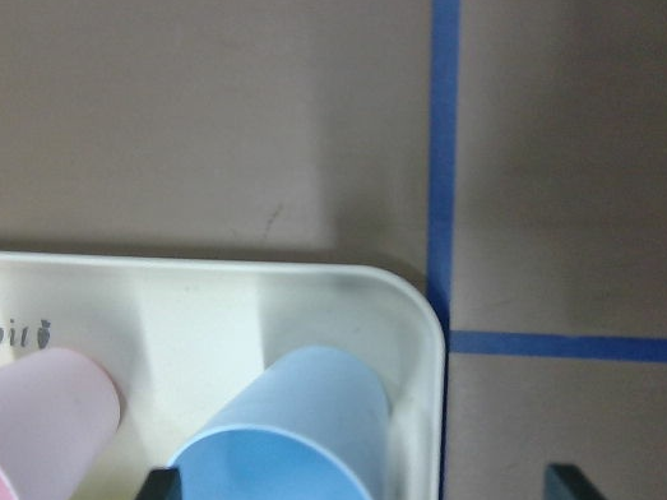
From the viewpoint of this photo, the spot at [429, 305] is 23.7 cm away.
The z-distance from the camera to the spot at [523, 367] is 24.5 cm.
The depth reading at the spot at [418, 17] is 21.6 cm.
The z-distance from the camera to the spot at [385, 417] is 24.4 cm.
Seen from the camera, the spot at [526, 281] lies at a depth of 23.4 cm.
